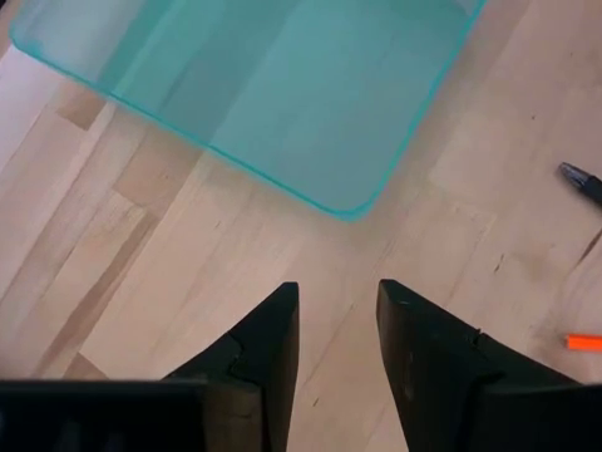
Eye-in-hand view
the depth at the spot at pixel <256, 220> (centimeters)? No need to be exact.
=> 27 cm.
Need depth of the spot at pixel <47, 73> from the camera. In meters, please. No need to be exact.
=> 0.32 m.
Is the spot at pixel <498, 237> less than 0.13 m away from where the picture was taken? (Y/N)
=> N.
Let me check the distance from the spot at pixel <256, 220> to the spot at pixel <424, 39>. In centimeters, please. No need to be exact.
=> 17 cm.
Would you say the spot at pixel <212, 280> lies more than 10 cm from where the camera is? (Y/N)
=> Y.
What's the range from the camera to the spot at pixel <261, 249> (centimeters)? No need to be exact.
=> 27 cm.
